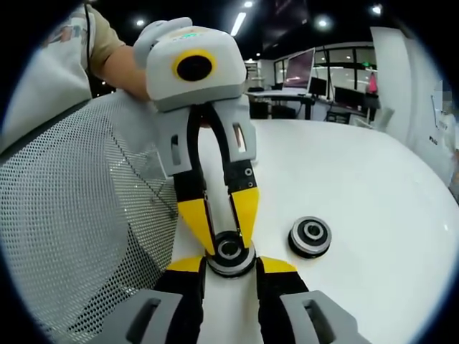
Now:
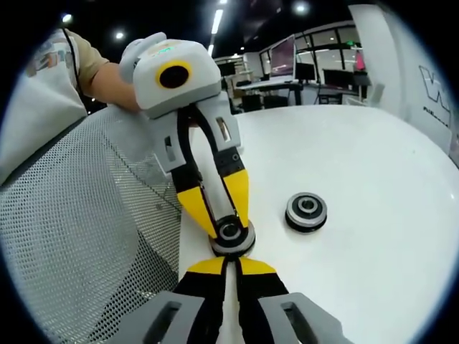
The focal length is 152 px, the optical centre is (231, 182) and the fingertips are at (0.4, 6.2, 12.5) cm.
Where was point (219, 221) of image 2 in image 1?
[218, 236]
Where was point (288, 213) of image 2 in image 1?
[292, 235]
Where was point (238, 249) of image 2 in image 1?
[237, 269]
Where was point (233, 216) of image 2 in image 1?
[234, 232]
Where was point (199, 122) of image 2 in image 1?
[213, 125]
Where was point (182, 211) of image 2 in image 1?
[179, 218]
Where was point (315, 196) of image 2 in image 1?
[321, 222]
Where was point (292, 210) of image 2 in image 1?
[297, 233]
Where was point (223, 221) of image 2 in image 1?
[223, 236]
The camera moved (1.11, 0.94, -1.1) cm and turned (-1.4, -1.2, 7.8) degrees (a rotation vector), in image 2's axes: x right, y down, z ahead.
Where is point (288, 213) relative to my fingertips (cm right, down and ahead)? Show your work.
Same point in image 1: (292, 235)
Lens distortion: too large to triangulate
Depth ~ 13.4 cm
Right of the camera ~ 5.4 cm
Down from the camera ~ 2.9 cm
From the fingertips = (right, down, depth) - fingertips = (5.4, 2.9, 13.4) - (0.4, 6.2, 12.5) = (5.0, -3.3, 0.9) cm
Between the fingers? no
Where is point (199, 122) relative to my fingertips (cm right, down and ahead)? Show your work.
Same point in image 1: (213, 125)
Lens distortion: small
Corrected for the turn = (213, 125) rotated by (1.4, 1.2, -7.8) degrees = (208, 124)
Disparity in x = 208 - 199 = 9 px, too small to triangulate
Depth ~ 13.7 cm
Right of the camera ~ -3.1 cm
Down from the camera ~ -5.8 cm
From the fingertips = (right, down, depth) - fingertips = (-3.1, -5.8, 13.7) - (0.4, 6.2, 12.5) = (-3.5, -12.0, 1.2) cm
Between the fingers? no
